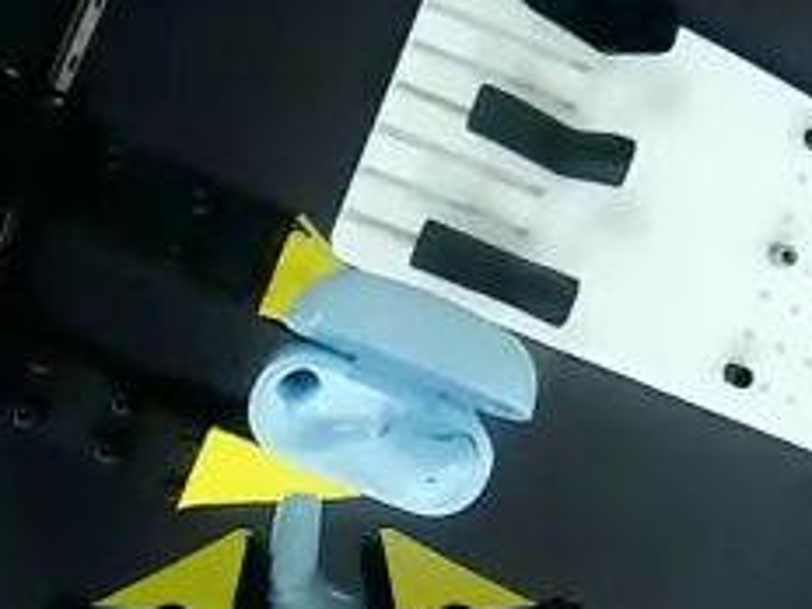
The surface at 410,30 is 0.0 cm above the table.
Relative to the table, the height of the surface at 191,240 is 17.9 cm.
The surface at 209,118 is 0.0 cm above the table.
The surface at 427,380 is 18.6 cm above the table.
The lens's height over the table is 32.1 cm.
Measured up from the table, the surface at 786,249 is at 1.7 cm.
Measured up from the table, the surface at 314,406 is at 18.3 cm.
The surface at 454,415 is 18.4 cm above the table.
